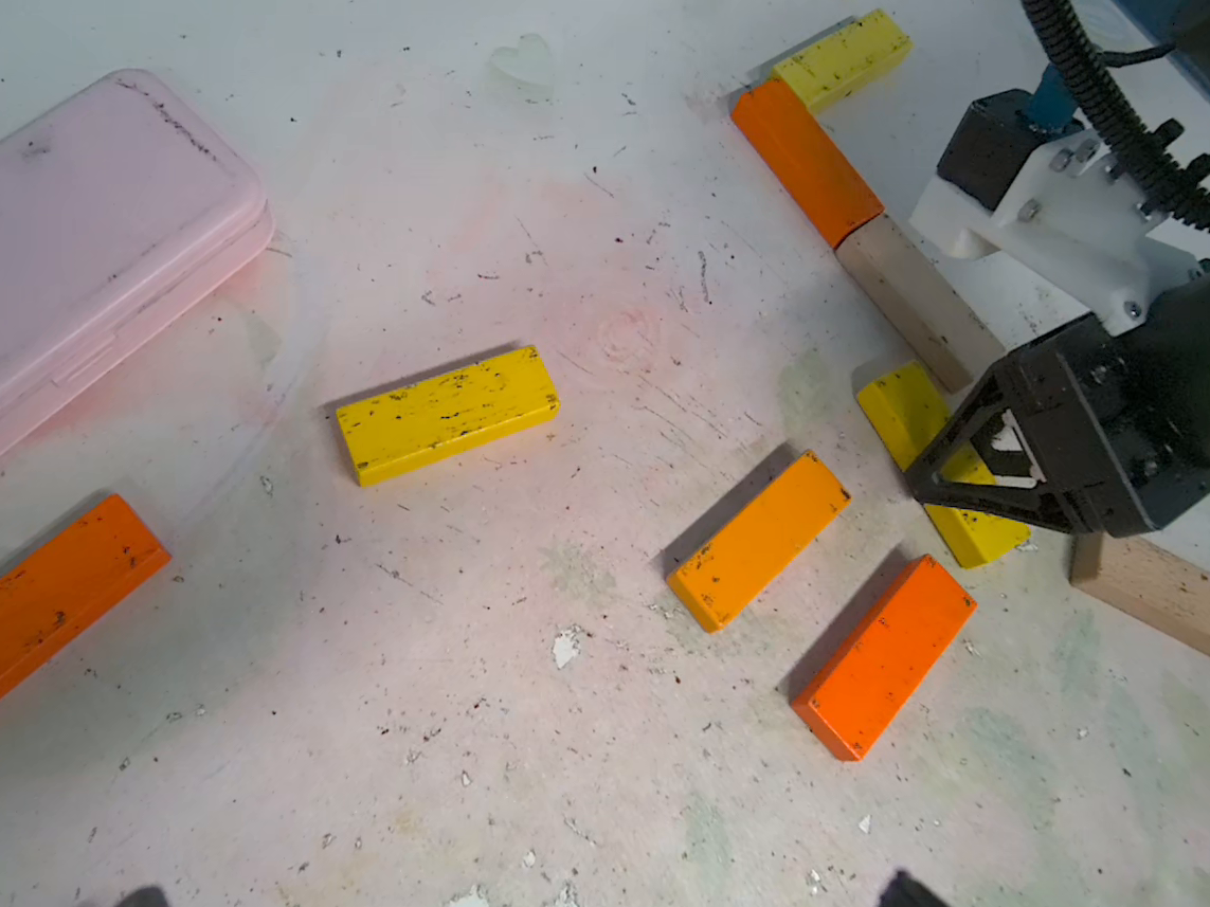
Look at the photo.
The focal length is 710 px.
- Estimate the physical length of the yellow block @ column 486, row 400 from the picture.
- I make the yellow block @ column 486, row 400 about 87 mm.
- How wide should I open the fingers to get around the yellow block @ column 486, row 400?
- It's about 31 mm across.
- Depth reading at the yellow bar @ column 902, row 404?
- The camera is 327 mm from the yellow bar @ column 902, row 404.
